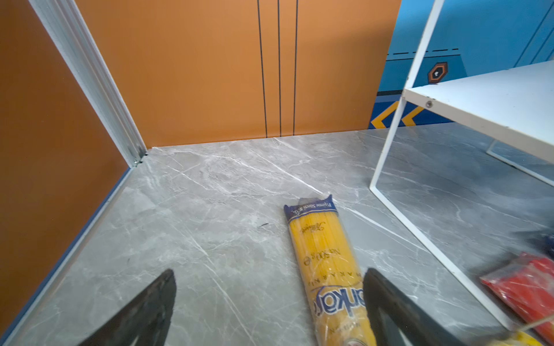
The distance from the fingertips to the yellow bag seen at (x=331, y=275) is 14 cm.
